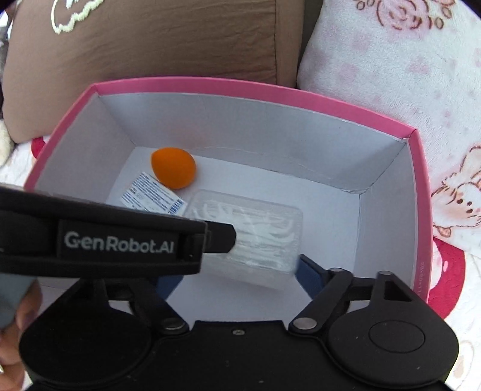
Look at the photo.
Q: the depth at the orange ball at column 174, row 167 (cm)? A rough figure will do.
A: 20 cm
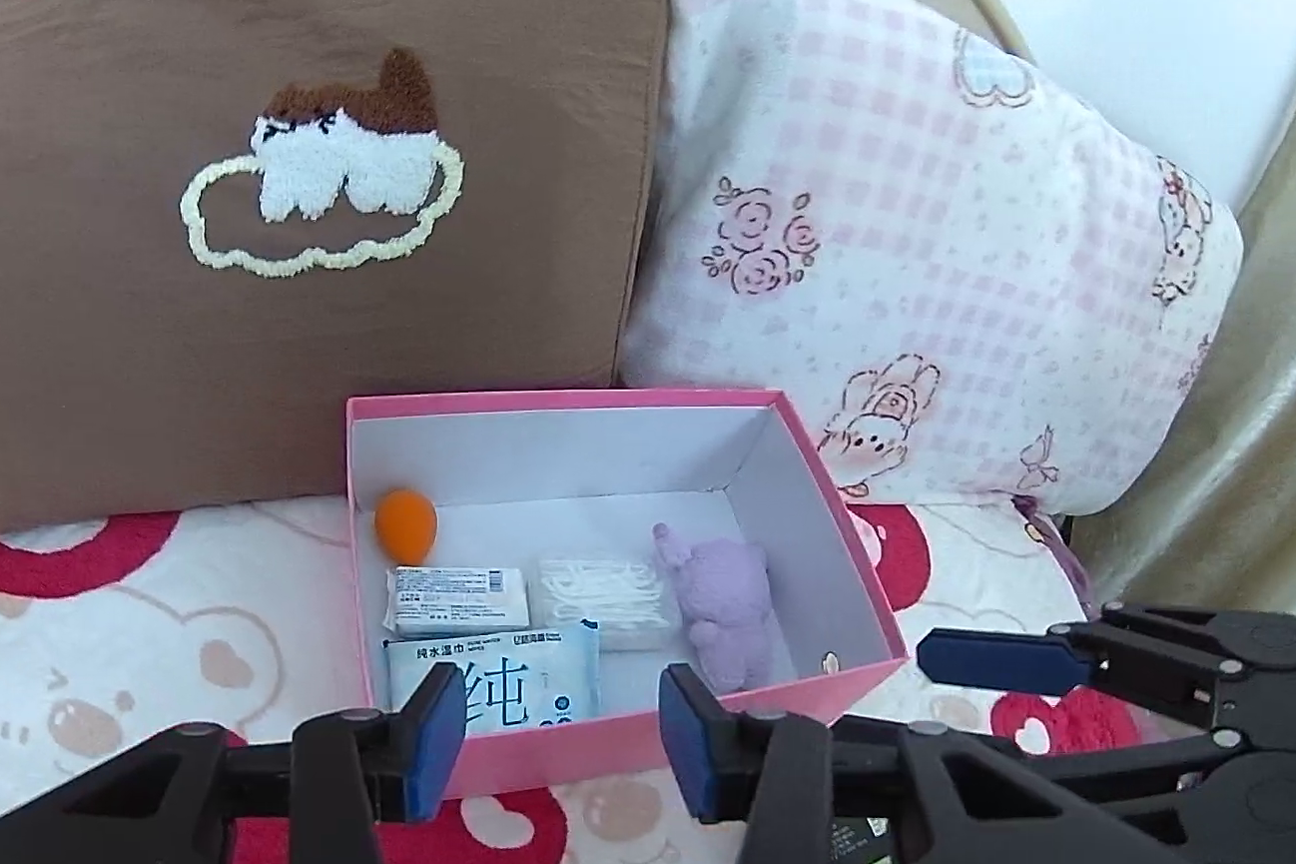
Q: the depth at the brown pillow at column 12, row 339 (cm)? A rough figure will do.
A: 34 cm
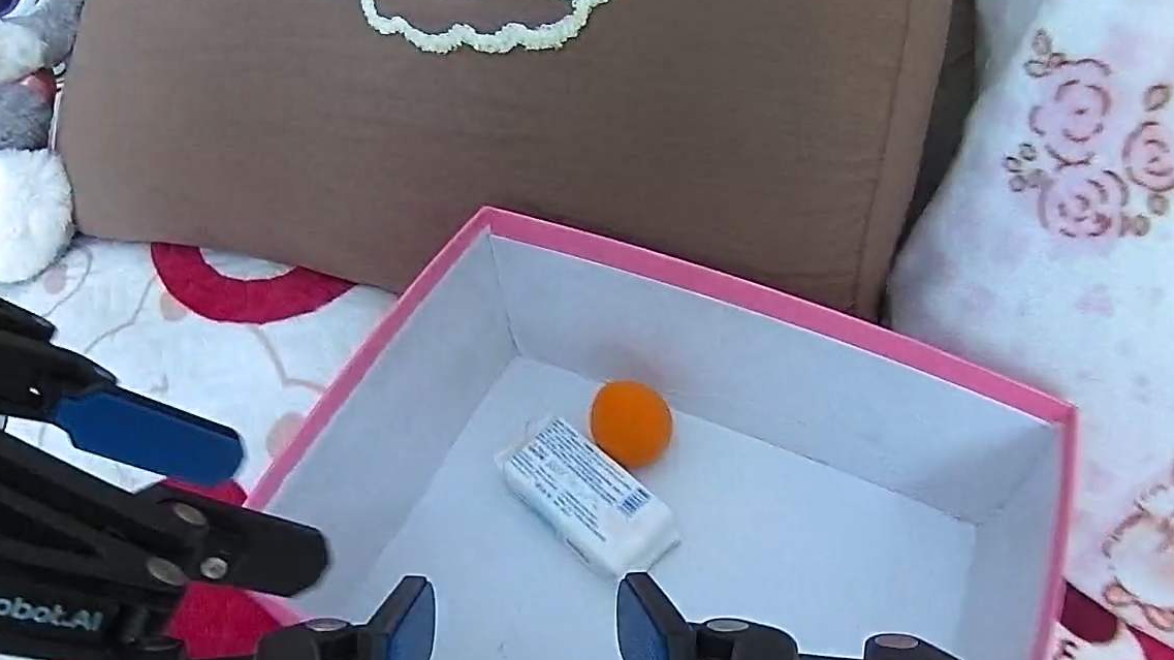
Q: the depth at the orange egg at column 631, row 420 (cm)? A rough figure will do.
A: 37 cm
